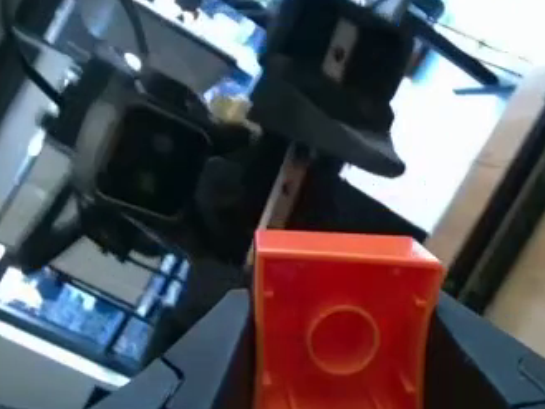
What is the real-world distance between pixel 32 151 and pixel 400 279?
3.394m

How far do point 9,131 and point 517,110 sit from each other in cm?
307.0

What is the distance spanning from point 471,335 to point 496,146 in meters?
0.675

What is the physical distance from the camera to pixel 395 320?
93mm

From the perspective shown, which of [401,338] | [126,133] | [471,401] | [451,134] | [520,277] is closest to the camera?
[471,401]

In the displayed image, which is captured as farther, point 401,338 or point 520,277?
point 520,277

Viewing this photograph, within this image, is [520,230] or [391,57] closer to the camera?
[391,57]

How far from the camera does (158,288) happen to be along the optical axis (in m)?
3.174

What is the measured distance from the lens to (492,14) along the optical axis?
121.59 inches

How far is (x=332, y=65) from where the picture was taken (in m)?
0.221

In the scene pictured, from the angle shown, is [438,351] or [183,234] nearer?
[438,351]

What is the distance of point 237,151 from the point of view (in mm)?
222

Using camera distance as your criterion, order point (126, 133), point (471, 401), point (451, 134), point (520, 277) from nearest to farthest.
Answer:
point (471, 401), point (126, 133), point (520, 277), point (451, 134)

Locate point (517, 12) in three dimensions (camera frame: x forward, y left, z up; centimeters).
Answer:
(286.8, -130.4, 102.2)

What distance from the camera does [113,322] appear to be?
335.7 cm

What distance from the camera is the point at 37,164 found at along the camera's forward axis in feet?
10.254

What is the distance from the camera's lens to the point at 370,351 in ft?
0.305

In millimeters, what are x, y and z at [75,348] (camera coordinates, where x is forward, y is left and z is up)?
(3315, 1224, -896)

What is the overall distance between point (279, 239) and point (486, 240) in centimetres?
56.0

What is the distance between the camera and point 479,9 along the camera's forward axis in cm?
323.2

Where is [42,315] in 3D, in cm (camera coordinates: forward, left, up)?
(327.9, 141.1, -68.1)

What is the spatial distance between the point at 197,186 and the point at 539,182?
1.558 ft

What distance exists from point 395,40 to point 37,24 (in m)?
3.342
